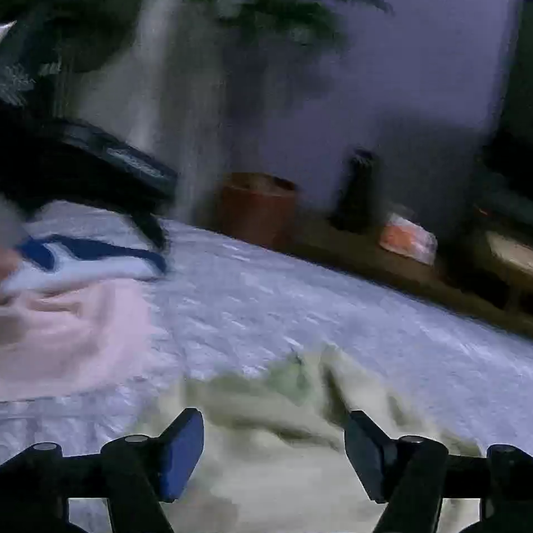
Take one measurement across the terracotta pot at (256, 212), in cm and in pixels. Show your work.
Actual span: about 22.3 cm
Edges: (219, 200), (294, 217)
Span in pixels = sqrt((294 - 219)^2 + (217 - 200)^2) = 77 px
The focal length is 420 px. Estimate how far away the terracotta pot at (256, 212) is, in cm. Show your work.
Depth = focal length * actual span / span in pixels = 420 * 22.3 / 77 = 121.6 cm
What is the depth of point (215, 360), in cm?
37.5
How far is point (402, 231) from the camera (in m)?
1.118
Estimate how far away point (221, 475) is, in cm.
26.2
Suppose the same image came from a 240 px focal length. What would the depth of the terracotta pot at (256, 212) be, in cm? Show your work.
Depth = focal length * actual span / span in pixels = 240 * 22.3 / 77 = 69.5 cm
